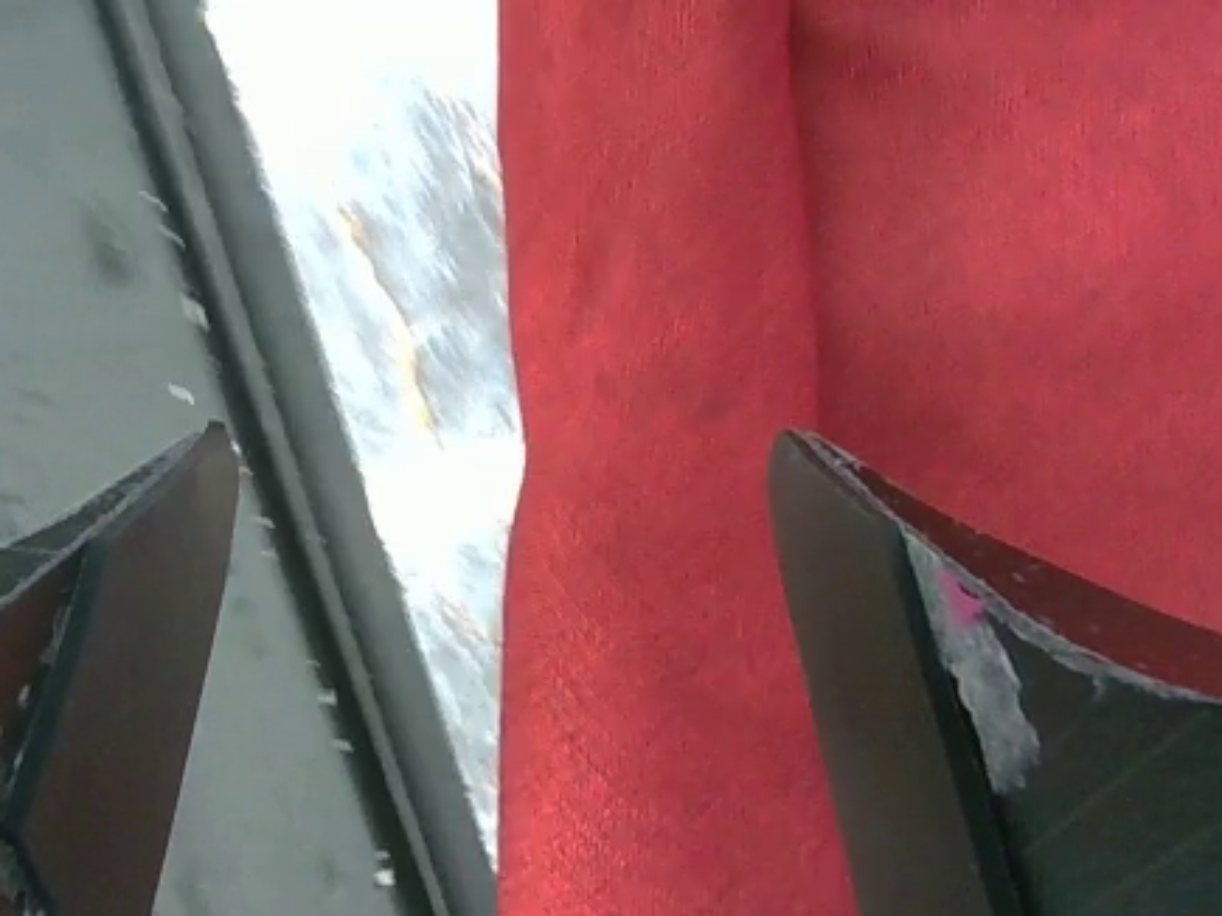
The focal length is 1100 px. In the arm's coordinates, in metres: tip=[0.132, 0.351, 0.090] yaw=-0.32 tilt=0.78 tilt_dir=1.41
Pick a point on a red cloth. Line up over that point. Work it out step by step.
Red cloth: at (948, 136)
Where the gripper would land: (548, 392)
Offset right in the picture: about 0.073 m
Offset up in the picture: about 0.045 m
Picture right, in the arm's axes = (cos(yaw), sin(yaw)) = (cos(-0.32), sin(-0.32)) = (0.949, -0.315)
Picture up, in the arm's axes = (-sin(yaw), cos(yaw)) = (0.315, 0.949)
Move = offset right * picture right + offset up * picture up = 0.073 * (0.949, -0.315) + 0.045 * (0.315, 0.949) = (0.083, 0.020) m
Goal = tip + move = (0.132, 0.351) + (0.083, 0.020) = (0.215, 0.371) m
Distance to move = sqrt(0.083^2 + 0.020^2) = 0.085 m
Already lined up (within 0.02 m)? 0.085 >= 0.02, so no
